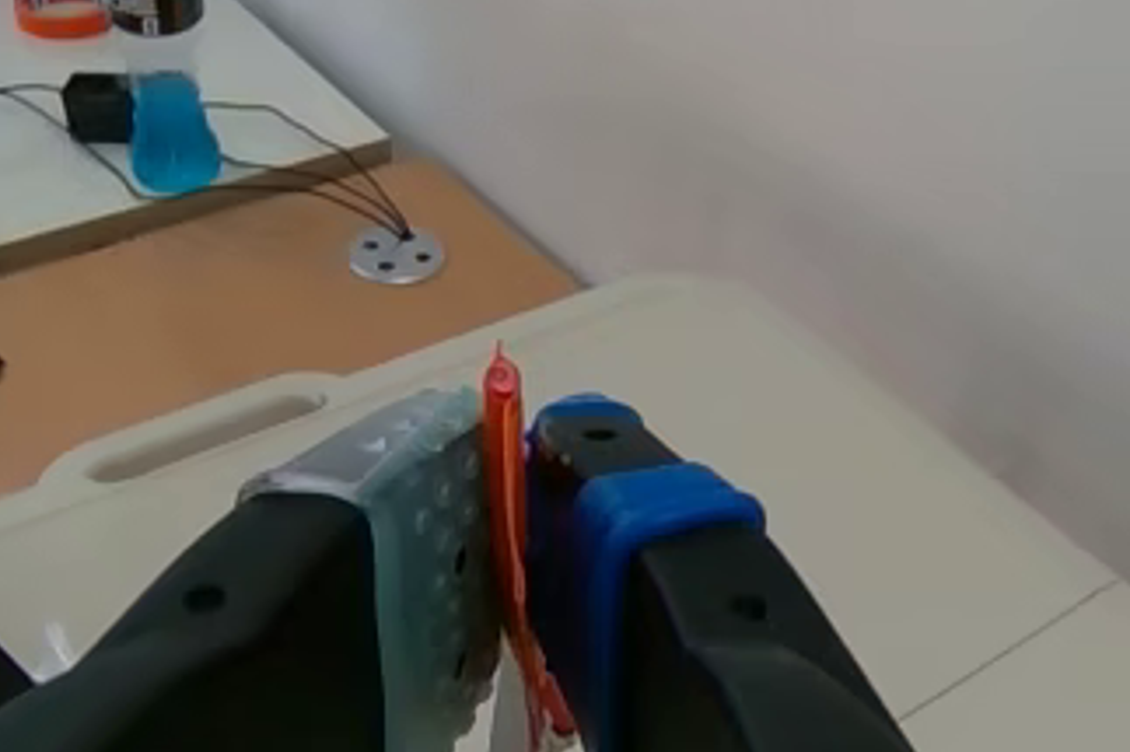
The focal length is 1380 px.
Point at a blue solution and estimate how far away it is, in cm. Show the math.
Location: (176, 145)
Edges: (176, 75), (176, 190)
Size in the image = 190 - 75 = 115 px
Actual size ≈ 9.0 cm
Distance from the camera = focal length · actual size / size in the image = 1380 · 9.0 / 115 = 108.0 cm
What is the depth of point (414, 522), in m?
0.110
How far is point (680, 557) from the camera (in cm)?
9.7
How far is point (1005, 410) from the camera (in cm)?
76.5
